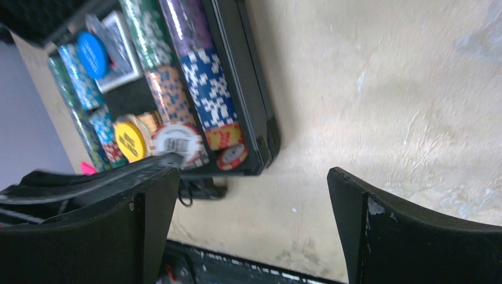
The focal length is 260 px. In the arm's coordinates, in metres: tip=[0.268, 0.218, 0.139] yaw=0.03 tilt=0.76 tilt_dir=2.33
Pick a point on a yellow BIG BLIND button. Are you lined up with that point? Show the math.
Yellow BIG BLIND button: at (129, 138)
Where the gripper would land if lowered straight down: (323, 123)
Offset right in the picture ≈ -0.200 m
Offset up in the picture ≈ -0.030 m
Picture right, in the arm's axes = (cos(yaw), sin(yaw)) = (cos(0.03), sin(0.03)) = (1.000, 0.030)
Picture up, in the arm's axes = (-sin(yaw), cos(yaw)) = (-0.030, 1.000)
Move = offset right × picture right + offset up × picture up = -0.200 × (1.000, 0.030) + (-0.030) × (-0.030, 1.000) = (-0.199, -0.036) m
Goal = tip + move = (0.268, 0.218) + (-0.199, -0.036) = (0.069, 0.182) m
Length of the move = √((-0.199)² + (-0.036)²) = 0.202 m
Lined up (within 0.02 m)? 0.202 ≥ 0.02, so no
